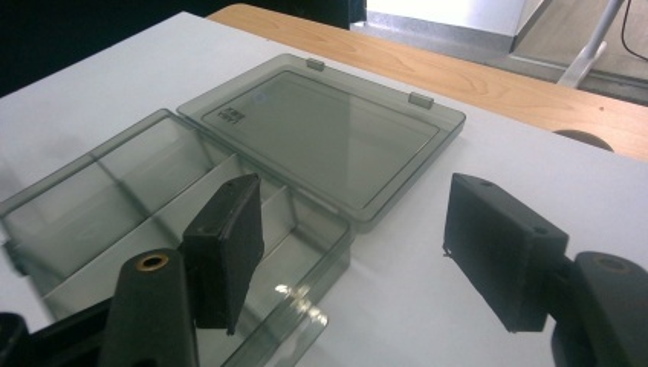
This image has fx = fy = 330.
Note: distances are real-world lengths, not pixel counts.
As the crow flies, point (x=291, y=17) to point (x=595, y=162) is 0.43 meters.
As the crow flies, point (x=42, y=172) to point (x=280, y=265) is 0.25 meters.
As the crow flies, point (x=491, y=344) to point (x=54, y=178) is 0.29 meters.
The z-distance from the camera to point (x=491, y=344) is 0.17 meters.
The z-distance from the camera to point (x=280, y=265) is 0.21 meters.
